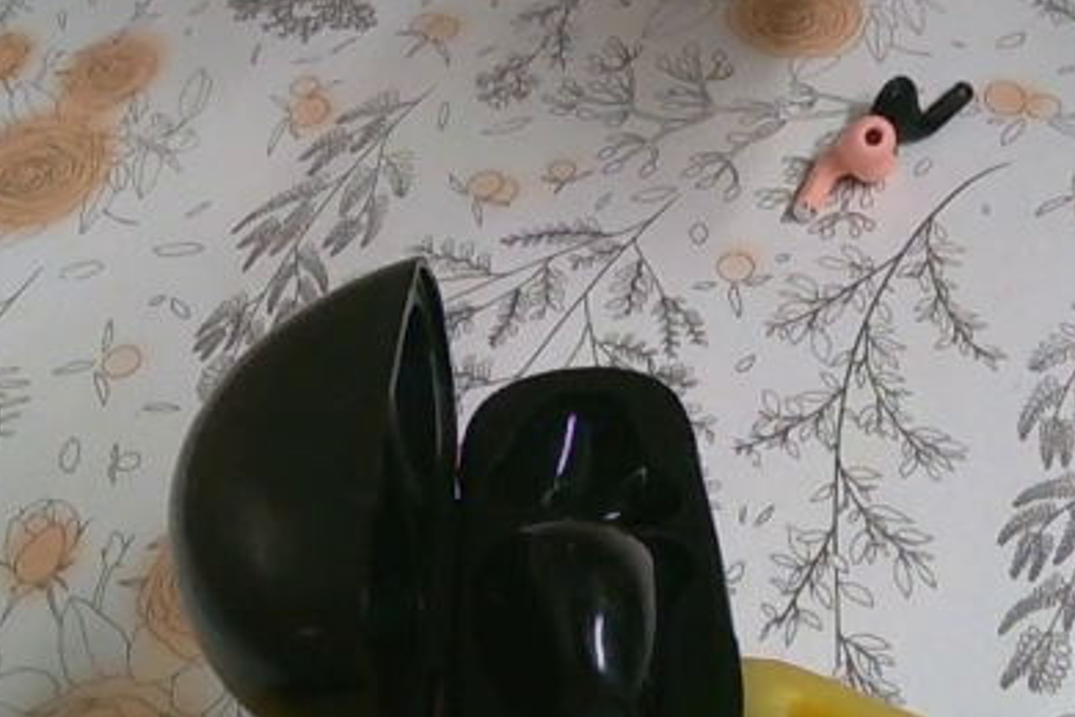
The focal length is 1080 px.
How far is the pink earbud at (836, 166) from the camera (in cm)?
25.7
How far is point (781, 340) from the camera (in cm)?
24.7
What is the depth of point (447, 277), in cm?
26.4
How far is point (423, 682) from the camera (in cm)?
7.0
